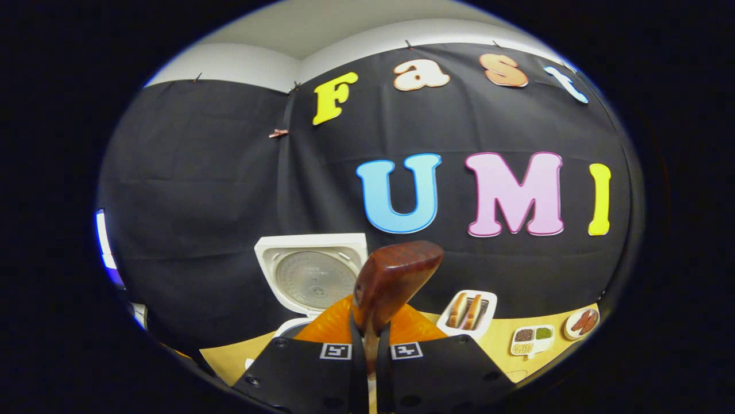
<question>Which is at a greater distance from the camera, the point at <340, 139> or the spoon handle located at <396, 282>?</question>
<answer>The point at <340, 139> is further.</answer>
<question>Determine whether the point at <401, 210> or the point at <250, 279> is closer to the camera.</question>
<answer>The point at <401, 210> sits closer.</answer>
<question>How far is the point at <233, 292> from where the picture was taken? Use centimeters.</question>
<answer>Around 71.1 centimeters.</answer>
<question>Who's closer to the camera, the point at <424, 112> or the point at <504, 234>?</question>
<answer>It looks like the point at <504, 234> is nearer.</answer>
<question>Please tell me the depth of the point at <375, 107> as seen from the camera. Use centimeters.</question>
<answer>67.7 centimeters.</answer>
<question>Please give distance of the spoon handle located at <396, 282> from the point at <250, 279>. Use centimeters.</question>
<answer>Just about 108.7 centimeters.</answer>
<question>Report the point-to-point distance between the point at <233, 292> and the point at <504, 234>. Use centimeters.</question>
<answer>Approximately 127.1 centimeters.</answer>
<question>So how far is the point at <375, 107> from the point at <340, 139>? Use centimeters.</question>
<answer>Somewhere around 23.0 centimeters.</answer>
